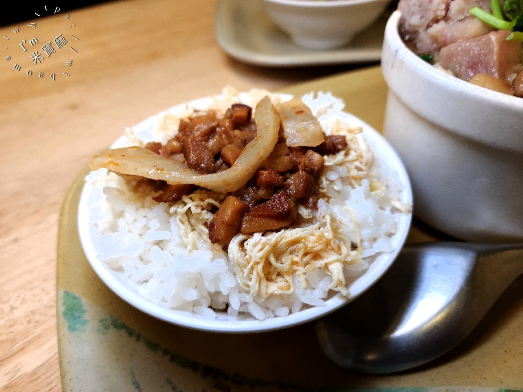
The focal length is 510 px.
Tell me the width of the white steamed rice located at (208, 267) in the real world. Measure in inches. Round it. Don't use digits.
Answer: four inches
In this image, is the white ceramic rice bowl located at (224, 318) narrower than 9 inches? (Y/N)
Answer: Y
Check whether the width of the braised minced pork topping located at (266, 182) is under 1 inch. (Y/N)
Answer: N
